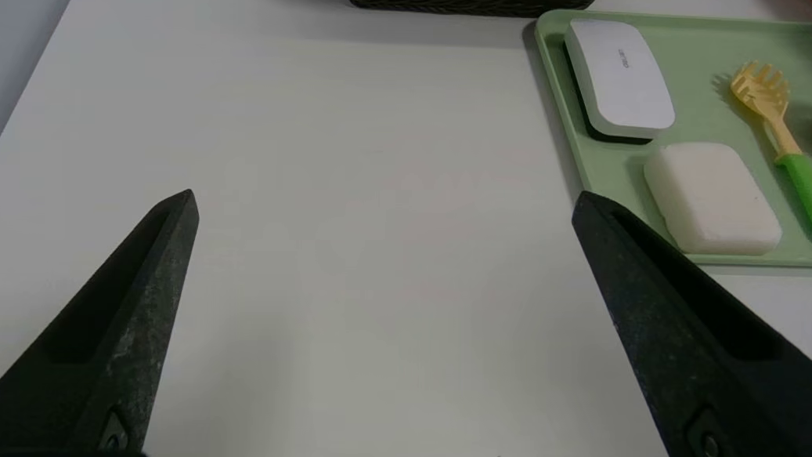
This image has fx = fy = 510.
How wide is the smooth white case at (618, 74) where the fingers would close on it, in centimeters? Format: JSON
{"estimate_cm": 6.2}
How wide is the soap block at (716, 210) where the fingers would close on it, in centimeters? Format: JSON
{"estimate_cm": 6.4}
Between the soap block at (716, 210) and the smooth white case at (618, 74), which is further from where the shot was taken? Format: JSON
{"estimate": "smooth white case"}
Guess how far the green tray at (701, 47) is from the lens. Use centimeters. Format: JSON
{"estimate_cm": 45.9}
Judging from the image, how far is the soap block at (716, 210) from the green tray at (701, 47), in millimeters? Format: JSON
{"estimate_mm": 222}
